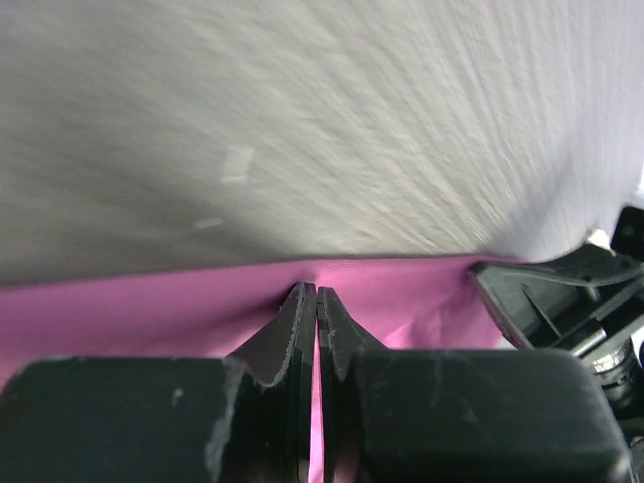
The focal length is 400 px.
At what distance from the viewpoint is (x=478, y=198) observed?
0.24m

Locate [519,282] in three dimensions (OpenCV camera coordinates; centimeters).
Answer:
(13.8, 2.7, 27.5)

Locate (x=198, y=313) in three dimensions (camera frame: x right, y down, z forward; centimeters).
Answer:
(-3.8, 2.1, 12.1)

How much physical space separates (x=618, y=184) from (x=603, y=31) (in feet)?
1.38

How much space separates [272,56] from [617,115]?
44.4 cm

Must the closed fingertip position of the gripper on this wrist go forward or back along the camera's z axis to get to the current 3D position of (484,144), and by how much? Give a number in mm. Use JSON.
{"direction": "forward", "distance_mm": 64}

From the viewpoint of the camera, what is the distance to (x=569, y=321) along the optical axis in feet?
0.93

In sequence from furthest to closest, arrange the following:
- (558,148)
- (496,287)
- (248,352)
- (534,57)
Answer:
(558,148)
(496,287)
(534,57)
(248,352)

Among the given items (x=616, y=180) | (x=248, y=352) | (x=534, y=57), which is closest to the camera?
(x=248, y=352)

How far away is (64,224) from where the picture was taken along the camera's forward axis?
85 millimetres

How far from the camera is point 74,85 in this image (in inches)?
2.99

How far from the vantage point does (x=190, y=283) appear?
0.11 metres

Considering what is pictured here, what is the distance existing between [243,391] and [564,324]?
30.6 cm

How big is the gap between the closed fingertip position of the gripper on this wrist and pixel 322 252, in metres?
0.02

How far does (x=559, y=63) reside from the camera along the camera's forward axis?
23.9 centimetres

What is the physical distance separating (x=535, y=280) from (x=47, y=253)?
0.29m

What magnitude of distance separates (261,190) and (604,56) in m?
0.32

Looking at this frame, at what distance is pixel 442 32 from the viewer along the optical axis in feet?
0.48

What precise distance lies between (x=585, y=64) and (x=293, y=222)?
0.864 ft

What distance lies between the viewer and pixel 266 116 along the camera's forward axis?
0.11 metres

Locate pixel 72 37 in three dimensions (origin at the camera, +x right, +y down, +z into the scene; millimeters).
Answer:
(-46, -38, 73)

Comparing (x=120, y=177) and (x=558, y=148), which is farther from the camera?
(x=558, y=148)

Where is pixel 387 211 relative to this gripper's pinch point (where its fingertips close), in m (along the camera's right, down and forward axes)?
(0.032, -0.032, 0.025)

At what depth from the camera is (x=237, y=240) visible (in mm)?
121

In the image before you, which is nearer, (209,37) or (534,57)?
(209,37)

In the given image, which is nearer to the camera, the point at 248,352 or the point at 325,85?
the point at 248,352

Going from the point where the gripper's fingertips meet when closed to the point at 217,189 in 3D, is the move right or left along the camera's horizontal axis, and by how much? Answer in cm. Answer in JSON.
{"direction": "left", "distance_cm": 2.6}
